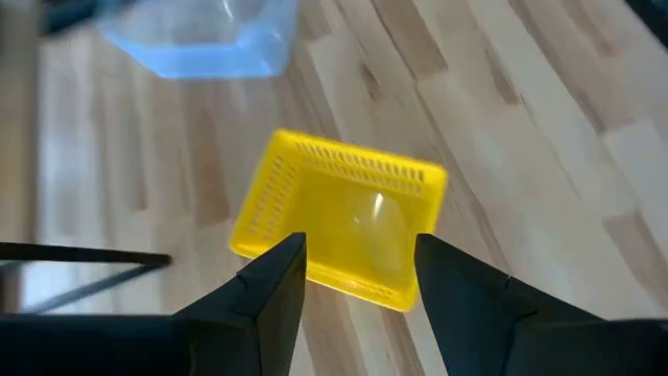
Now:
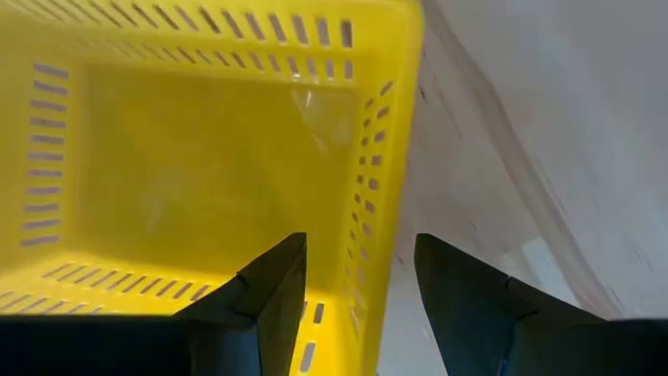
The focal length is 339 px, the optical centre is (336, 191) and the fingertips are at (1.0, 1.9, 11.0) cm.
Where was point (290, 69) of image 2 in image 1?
[393, 185]
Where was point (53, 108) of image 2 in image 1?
[288, 183]
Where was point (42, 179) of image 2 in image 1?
[274, 212]
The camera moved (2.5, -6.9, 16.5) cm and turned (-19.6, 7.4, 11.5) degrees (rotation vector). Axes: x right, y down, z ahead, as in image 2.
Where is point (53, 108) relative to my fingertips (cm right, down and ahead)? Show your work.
In image 1: (288, 183)
Lens distortion: small
Without the rotation = (288, 183) rotated by (19.6, -7.4, -11.5) degrees = (224, 76)
Shift in x = 224 − 53 = 171 px
Pixels from centre = 224 − 336 = -112 px
Depth = (focal length × move right − pixels from centre × move ahead) / shift = (339 × 2.5 − (-112) × 16.5) / 171 = (847.5 − (-1848)) / 171 = 2695.5 / 171 = 15.8 cm
Right of the camera ≈ -13.4 cm
Down from the camera ≈ -3.9 cm
From the fingertips = (right, down, depth) − fingertips = (-13.4, -3.9, 15.8) − (1.0, 1.9, 11.0) = (-14.4, -5.8, 4.8) cm
Between the fingers? no
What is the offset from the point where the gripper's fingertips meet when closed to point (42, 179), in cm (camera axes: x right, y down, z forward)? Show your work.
In image 1: (274, 212)
Lens distortion: small
Without the rotation = (274, 212) rotated by (19.6, -7.4, -11.5) degrees = (218, 111)
Shift in x = 218 − 42 = 176 px
Pixels from centre = 218 − 336 = -118 px
Depth = (focal length × move right − pixels from centre × move ahead) / shift = (339 × 2.5 − (-118) × 16.5) / 176 = (847.5 − (-1947)) / 176 = 2794.5 / 176 = 15.9 cm
Right of the camera ≈ -14.0 cm
Down from the camera ≈ -0.6 cm
From the fingertips = (right, down, depth) − fingertips = (-14.0, -0.6, 15.9) − (1.0, 1.9, 11.0) = (-15.0, -2.5, 4.9) cm
Between the fingers? no
